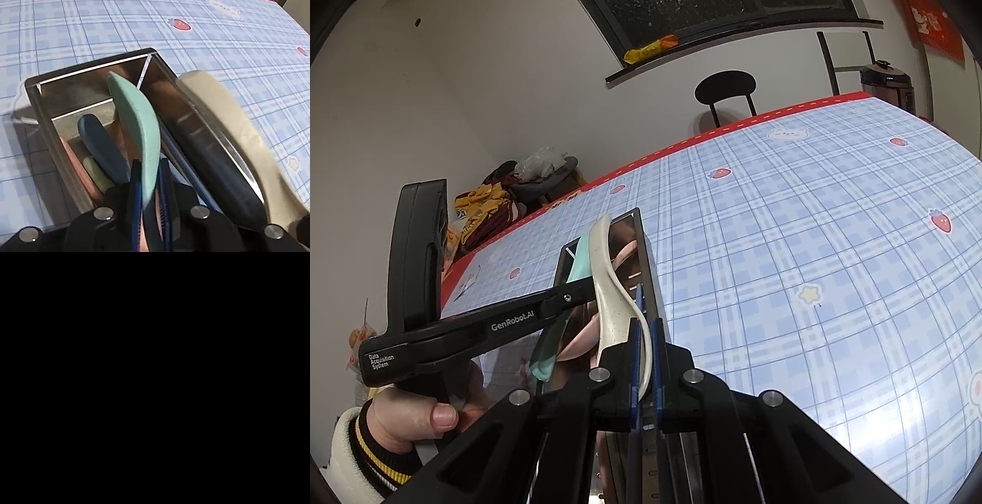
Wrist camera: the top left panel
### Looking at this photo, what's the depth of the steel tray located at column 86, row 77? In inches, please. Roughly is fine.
6 inches.

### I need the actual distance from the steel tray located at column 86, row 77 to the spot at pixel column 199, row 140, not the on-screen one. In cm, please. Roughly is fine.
9 centimetres.

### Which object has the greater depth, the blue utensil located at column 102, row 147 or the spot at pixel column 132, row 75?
The spot at pixel column 132, row 75.

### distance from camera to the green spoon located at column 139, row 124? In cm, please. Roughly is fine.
11 centimetres.

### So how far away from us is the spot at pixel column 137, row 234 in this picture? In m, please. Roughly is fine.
0.08 metres.

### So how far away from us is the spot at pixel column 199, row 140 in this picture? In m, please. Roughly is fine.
0.16 metres.

